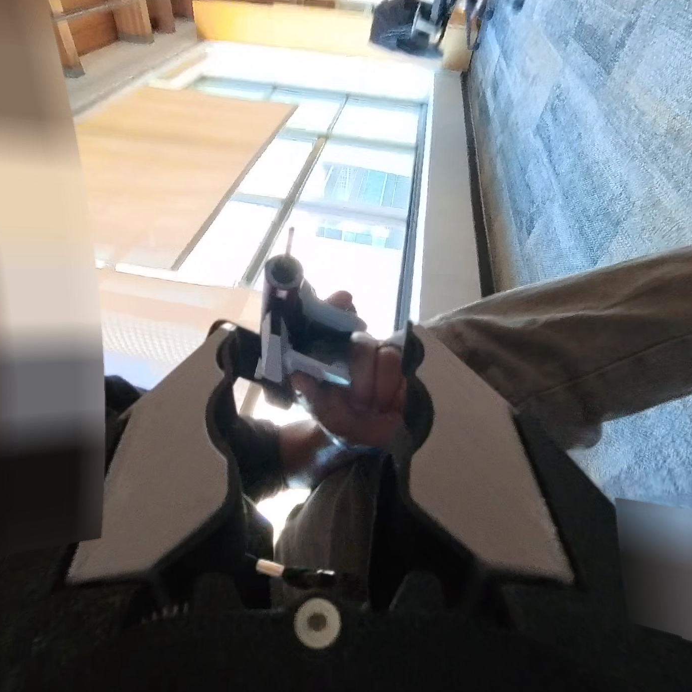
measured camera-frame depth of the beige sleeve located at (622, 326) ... 0.37 m.
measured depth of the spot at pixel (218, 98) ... 3.32 m.
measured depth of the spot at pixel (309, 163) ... 3.21 m.
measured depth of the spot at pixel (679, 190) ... 0.82 m.
